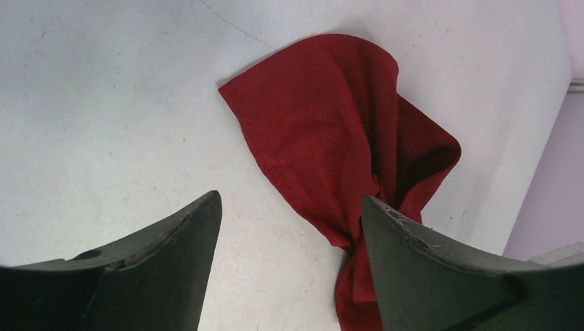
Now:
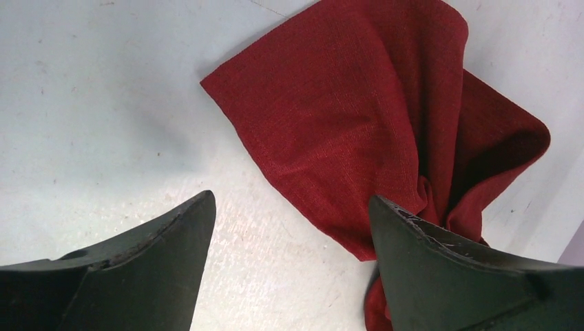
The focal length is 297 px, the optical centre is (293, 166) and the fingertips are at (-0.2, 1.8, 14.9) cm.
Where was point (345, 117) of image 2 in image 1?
[317, 123]
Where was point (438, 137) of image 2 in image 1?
[384, 141]
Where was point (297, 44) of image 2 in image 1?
[283, 69]
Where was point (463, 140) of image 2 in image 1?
[402, 148]
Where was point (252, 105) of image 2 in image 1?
[252, 109]
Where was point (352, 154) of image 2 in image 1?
[323, 152]
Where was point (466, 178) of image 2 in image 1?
[406, 180]
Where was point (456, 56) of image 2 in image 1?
[391, 84]
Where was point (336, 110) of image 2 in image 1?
[310, 117]
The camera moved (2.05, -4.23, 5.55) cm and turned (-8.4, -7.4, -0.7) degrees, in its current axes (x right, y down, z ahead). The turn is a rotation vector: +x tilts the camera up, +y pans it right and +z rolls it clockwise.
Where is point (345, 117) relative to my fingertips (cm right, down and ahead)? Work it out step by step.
Same point in image 1: (317, 123)
Lens distortion: small
Corrected for the turn = (317, 123) rotated by (8.4, 7.4, 0.7) degrees = (359, 76)
Disparity in y = 76 - 117 = -41 px
Pixels from centre = 76 - 166 = -90 px
Depth = (focal length * move down - pixels from centre * move ahead) / disparity = (297 * (-4.23) - (-90) * 5.55) / (-41) = (-1256.31 - (-499.5)) / (-41) = -756.81 / (-41) = 18.5 cm
Right of the camera = (x - centre x) * depth / focal length = (345 - 293) * 18.5 / 297 = 3.2 cm
Down from the camera = (y - centre y) * depth / focal length = (117 - 166) * 18.5 / 297 = -3.1 cm
From the fingertips = (right, down, depth) - fingertips = (3.2, -3.1, 18.5) - (-0.2, 1.8, 14.9) = (3.4, -4.9, 3.6) cm
If I closed now, would that point be between the fingertips? no
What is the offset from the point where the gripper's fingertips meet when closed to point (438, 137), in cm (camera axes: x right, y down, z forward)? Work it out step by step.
Same point in image 1: (384, 141)
Lens distortion: small
Corrected for the turn = (384, 141) rotated by (8.4, 7.4, 0.7) degrees = (431, 95)
Disparity in y = 95 - 137 = -42 px
Pixels from centre = 95 - 166 = -71 px
Depth = (focal length * move down - pixels from centre * move ahead) / disparity = (297 * (-4.23) - (-71) * 5.55) / (-42) = (-1256.31 - (-394.05)) / (-42) = -862.26 / (-42) = 20.5 cm
Right of the camera = (x - centre x) * depth / focal length = (438 - 293) * 20.5 / 297 = 10.0 cm
Down from the camera = (y - centre y) * depth / focal length = (137 - 166) * 20.5 / 297 = -2.0 cm
From the fingertips = (right, down, depth) - fingertips = (10.0, -2.0, 20.5) - (-0.2, 1.8, 14.9) = (10.2, -3.8, 5.6) cm
If I closed now, would that point be between the fingertips? no
